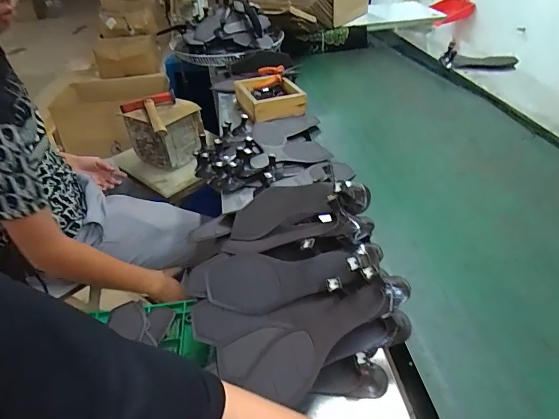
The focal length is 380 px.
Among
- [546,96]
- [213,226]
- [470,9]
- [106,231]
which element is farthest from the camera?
[470,9]

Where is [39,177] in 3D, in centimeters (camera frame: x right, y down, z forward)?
(-50.5, -6.7, 81.2)

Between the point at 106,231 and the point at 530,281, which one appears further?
the point at 106,231

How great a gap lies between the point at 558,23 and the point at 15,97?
2.283 meters

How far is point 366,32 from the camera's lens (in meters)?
1.686

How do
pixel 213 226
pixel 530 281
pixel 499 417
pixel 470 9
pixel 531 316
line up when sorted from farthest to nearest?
1. pixel 470 9
2. pixel 213 226
3. pixel 530 281
4. pixel 531 316
5. pixel 499 417

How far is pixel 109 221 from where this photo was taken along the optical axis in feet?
2.918

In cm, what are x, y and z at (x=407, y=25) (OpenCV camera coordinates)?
(54.6, -78.6, 164.0)

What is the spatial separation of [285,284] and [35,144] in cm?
64.0

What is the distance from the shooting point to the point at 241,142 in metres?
0.887

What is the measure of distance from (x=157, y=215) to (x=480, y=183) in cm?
75.3

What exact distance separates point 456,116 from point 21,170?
3.326 ft

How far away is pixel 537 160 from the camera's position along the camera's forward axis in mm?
871

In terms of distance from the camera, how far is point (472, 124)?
3.306 feet

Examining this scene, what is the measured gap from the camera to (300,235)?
0.521m

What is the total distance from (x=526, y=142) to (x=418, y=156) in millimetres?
275

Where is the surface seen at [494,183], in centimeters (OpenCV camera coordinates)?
(45.4, -5.4, 81.2)

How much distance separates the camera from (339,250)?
487mm

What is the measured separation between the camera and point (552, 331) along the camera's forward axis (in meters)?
0.505

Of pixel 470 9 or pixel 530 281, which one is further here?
pixel 470 9

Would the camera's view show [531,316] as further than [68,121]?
No

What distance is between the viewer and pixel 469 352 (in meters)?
0.489

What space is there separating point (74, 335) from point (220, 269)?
0.325 m
